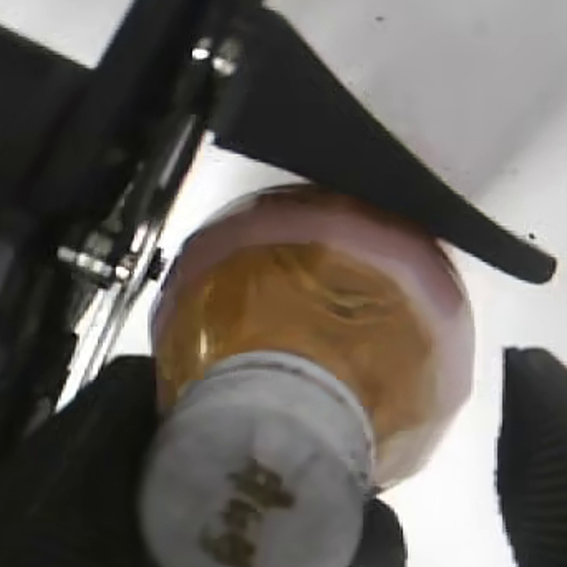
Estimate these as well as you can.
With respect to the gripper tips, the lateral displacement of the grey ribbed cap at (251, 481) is 0.010 m to the left.
